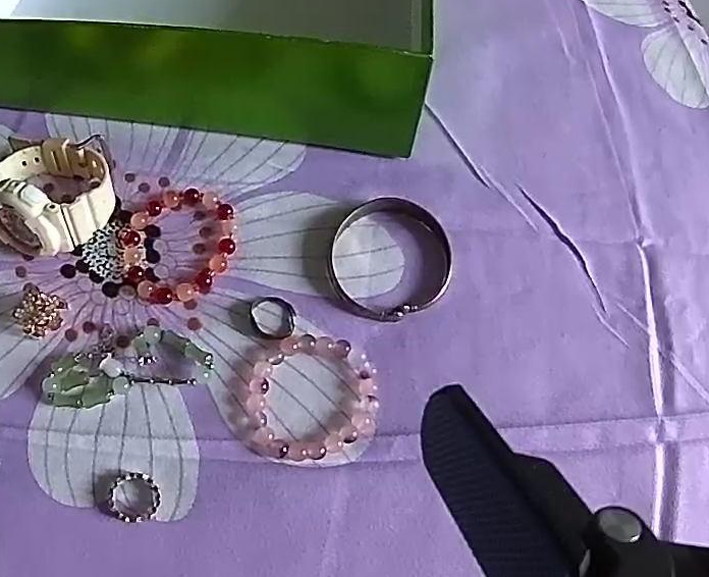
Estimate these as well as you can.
The empty green box at [194, 67] is at a depth of 277 mm.
The green pendant at [106, 373] is at a depth of 258 mm.
The surface at [0, 467] is at a depth of 234 mm.
